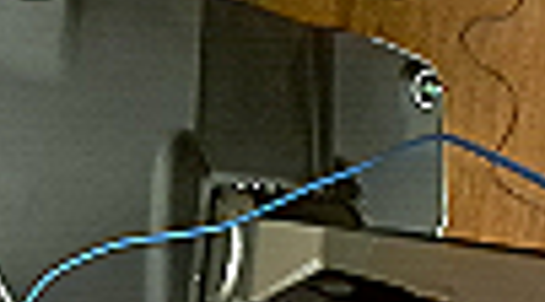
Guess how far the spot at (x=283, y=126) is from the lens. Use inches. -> 24.6in.
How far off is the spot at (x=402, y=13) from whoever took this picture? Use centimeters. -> 111.3cm.
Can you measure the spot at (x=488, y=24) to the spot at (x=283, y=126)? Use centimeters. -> 91.5cm.
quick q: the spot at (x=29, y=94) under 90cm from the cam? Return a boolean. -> True
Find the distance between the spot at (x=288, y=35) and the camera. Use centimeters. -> 67.2cm.
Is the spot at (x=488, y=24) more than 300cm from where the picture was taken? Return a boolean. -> False
